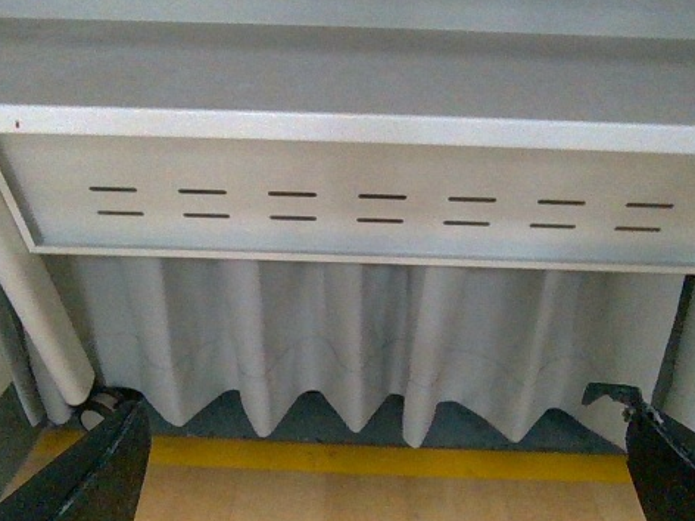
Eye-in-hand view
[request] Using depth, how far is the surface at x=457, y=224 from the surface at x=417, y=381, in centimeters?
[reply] In the real scene, the surface at x=457, y=224 and the surface at x=417, y=381 are separated by 25.4 cm, point to point.
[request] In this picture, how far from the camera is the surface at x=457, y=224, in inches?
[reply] From where the picture was taken, the surface at x=457, y=224 is about 23.9 in away.
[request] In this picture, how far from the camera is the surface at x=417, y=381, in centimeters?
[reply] The surface at x=417, y=381 appears at a camera distance of 76.8 cm.
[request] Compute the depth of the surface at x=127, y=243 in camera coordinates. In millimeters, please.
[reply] The distance from the camera to the surface at x=127, y=243 is 611 mm.
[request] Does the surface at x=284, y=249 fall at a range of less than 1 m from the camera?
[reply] yes
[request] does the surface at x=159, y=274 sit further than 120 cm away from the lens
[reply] no
